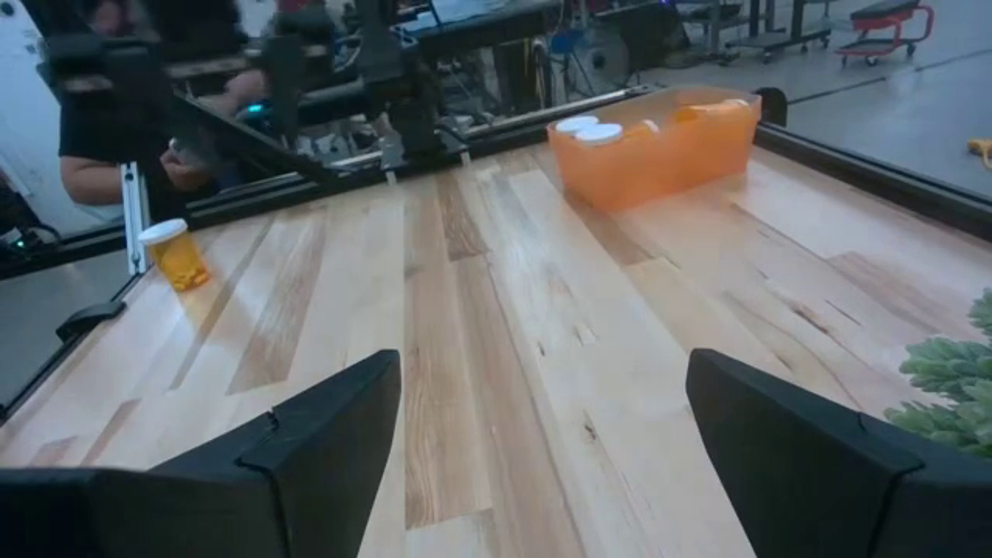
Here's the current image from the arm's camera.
Is the target, the orange basket seen at column 676, row 146, left or right of where the fingers are? right
How much farther forward along the gripper's axis is the orange basket seen at column 676, row 146 than the fingertips in inches? 15.7 inches
